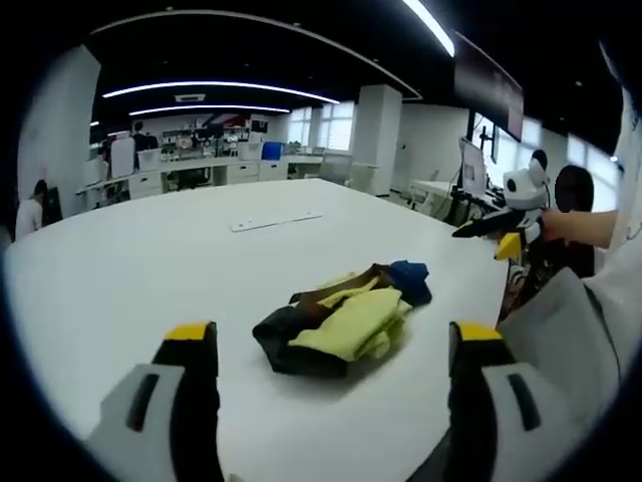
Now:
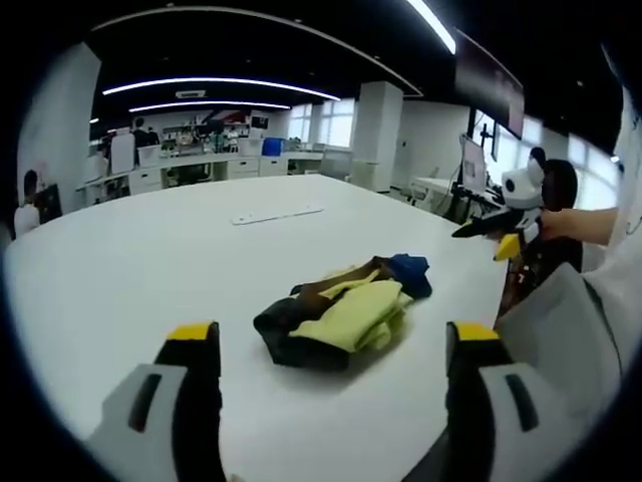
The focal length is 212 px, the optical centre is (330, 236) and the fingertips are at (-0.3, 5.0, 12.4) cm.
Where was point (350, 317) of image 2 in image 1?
[349, 326]
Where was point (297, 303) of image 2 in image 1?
[297, 312]
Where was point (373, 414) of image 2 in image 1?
[372, 421]
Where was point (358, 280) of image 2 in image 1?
[357, 288]
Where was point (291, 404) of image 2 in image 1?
[290, 411]
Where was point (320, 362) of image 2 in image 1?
[319, 370]
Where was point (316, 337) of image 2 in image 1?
[315, 347]
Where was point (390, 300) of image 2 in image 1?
[390, 309]
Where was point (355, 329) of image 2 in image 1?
[354, 338]
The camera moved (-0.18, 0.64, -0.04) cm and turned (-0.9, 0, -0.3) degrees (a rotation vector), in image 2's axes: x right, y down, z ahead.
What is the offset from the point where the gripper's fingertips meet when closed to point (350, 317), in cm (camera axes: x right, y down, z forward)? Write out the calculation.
In image 1: (349, 326)
Lens distortion: small
Corrected for the turn = (349, 326) rotated by (0.9, 0, 0.3) degrees = (348, 322)
Parallax in y = 322 - 317 = 5 px, too small to triangulate
Depth ~ 21.8 cm
Right of the camera ~ 2.1 cm
Down from the camera ~ 8.9 cm
From the fingertips = (right, down, depth) - fingertips = (2.1, 8.9, 21.8) - (-0.3, 5.0, 12.4) = (2.4, 3.9, 9.4) cm
Between the fingers? no
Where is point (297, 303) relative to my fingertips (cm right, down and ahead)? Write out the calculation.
In image 1: (297, 312)
Lens distortion: small
Corrected for the turn = (297, 312) rotated by (0.9, 0, 0.3) degrees = (297, 308)
Parallax in y = 308 - 303 = 5 px, too small to triangulate
Depth ~ 24.0 cm
Right of the camera ~ -3.9 cm
Down from the camera ~ 8.0 cm
From the fingertips = (right, down, depth) - fingertips = (-3.9, 8.0, 24.0) - (-0.3, 5.0, 12.4) = (-3.6, 3.0, 11.6) cm
Between the fingers? no
